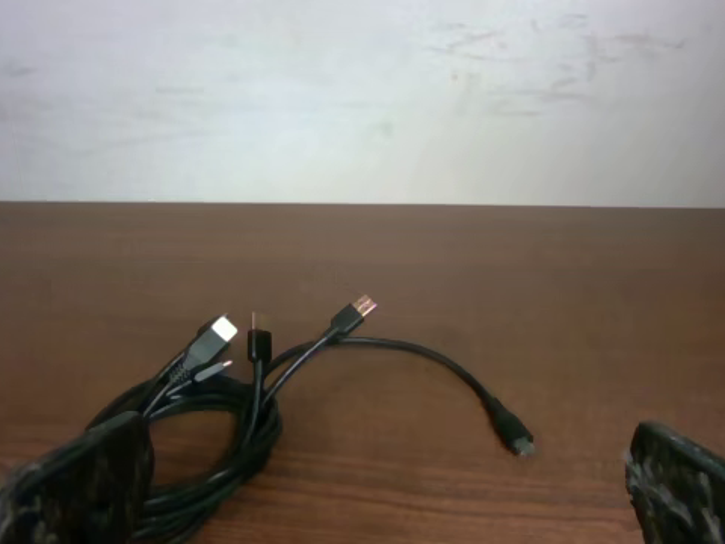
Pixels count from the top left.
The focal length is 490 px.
Relative to the camera, the spot at x=218, y=259 is deeper than the spot at x=227, y=352 by 140 mm.
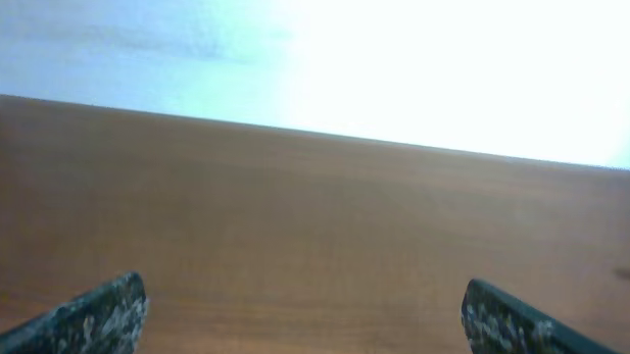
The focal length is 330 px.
Relative to the camera, the spot at x=521, y=131 is deeper than the spot at x=435, y=341 by 334 mm.
